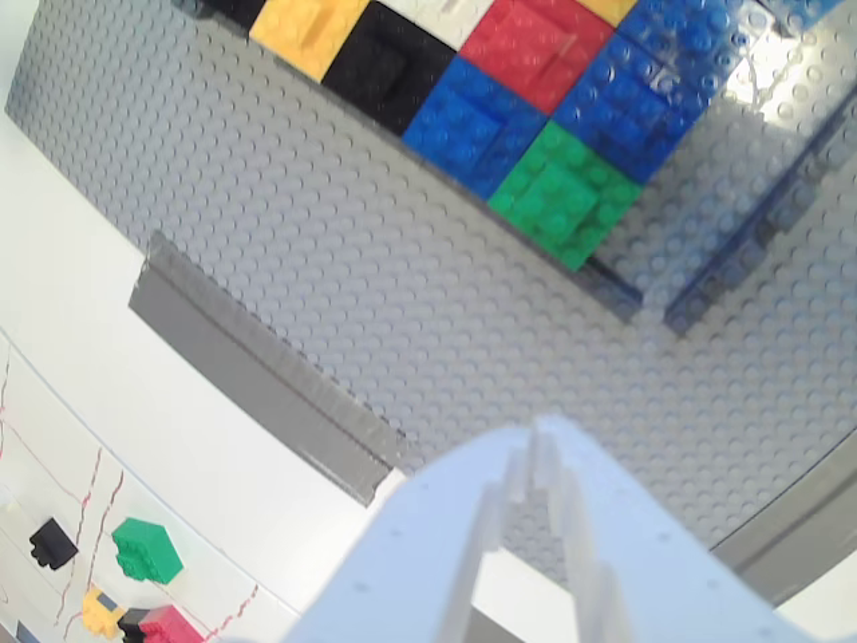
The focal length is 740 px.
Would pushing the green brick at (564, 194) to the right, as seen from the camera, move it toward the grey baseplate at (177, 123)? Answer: No
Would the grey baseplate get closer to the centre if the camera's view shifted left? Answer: Yes
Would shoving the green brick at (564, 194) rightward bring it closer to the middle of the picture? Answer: No
